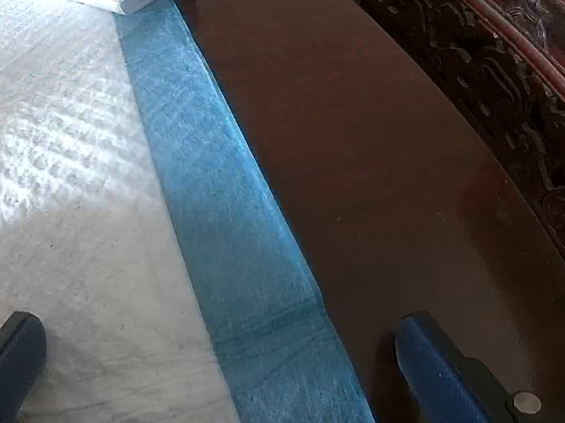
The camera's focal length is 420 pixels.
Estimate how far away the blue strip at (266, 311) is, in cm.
12.0
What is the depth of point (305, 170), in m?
0.14
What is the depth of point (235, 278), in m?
0.12
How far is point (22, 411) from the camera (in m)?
0.09
